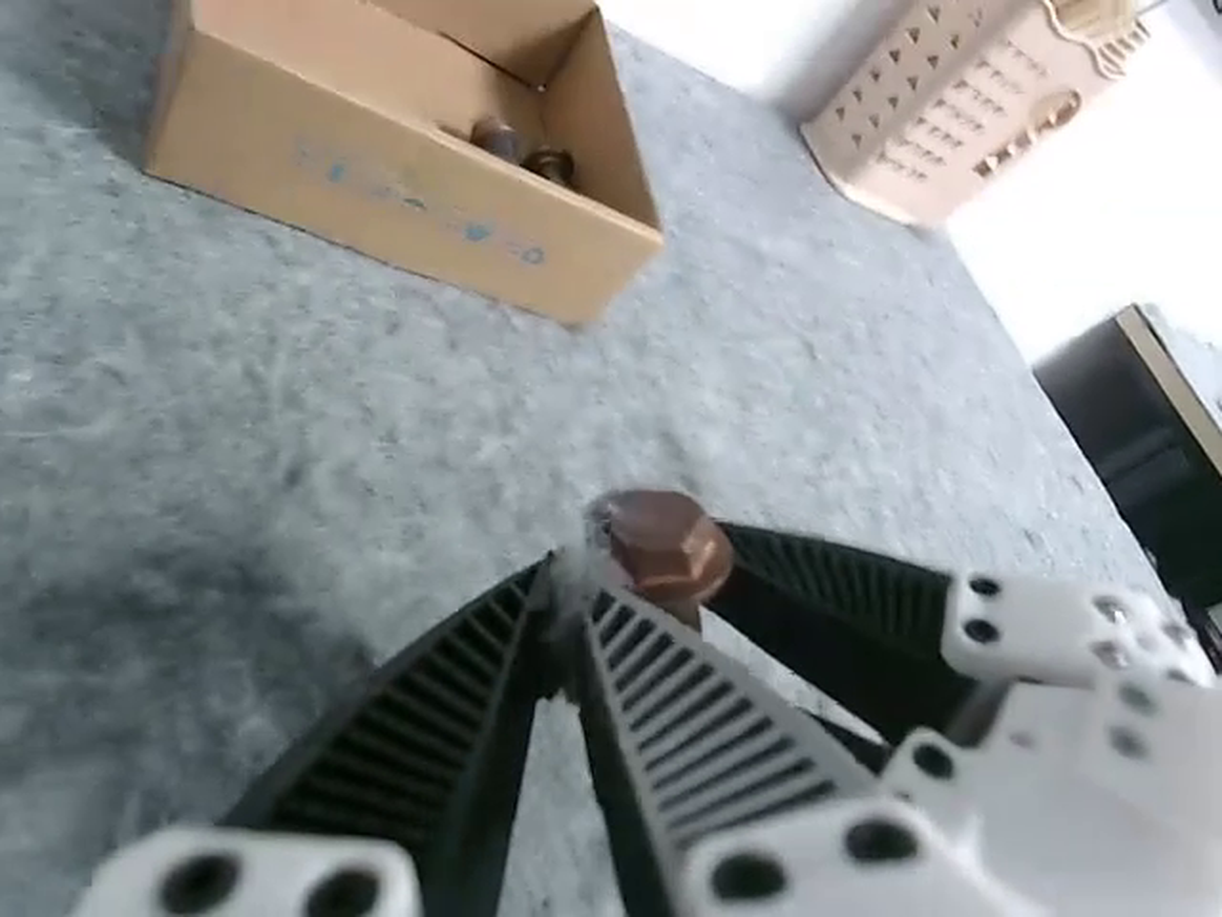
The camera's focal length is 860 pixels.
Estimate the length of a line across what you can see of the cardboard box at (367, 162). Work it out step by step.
Physical size ≈ 16.8 cm
Edges: (146, 162), (640, 162)
Apparent size = 640 - 146 = 494 px
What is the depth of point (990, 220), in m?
0.804
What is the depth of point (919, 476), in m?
0.434
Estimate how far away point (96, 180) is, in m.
0.229
